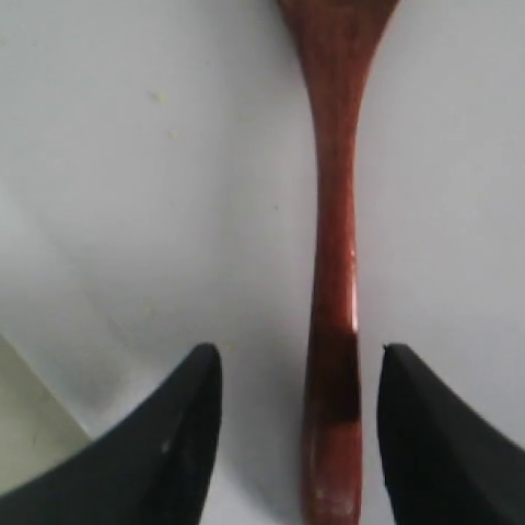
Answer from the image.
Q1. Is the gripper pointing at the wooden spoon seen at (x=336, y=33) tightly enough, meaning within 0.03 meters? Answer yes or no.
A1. No.

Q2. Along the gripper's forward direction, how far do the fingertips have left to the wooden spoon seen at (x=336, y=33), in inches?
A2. Around 1.0 inches.

